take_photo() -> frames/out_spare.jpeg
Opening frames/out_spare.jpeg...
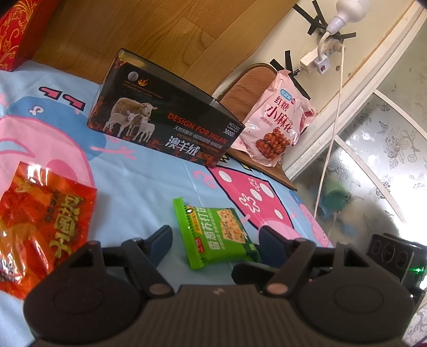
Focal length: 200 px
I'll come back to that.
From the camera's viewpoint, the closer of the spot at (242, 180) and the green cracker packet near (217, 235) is the green cracker packet near (217, 235).
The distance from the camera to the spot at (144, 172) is 19.7 centimeters.
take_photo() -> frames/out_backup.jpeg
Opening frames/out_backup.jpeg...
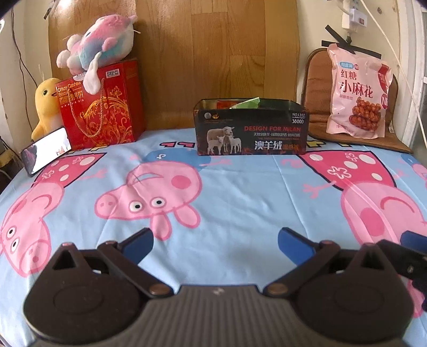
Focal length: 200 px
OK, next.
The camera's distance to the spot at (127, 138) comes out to 43.7 centimeters.
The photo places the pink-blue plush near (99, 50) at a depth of 28.6 centimeters.
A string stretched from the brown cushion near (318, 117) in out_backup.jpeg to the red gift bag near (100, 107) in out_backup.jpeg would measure 56.5 centimeters.
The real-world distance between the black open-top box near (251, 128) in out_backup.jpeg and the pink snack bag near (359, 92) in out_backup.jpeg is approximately 31.6 centimeters.
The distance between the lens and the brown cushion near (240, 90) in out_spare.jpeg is 45.3 centimeters.
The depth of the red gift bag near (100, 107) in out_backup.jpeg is 38.1 centimeters.
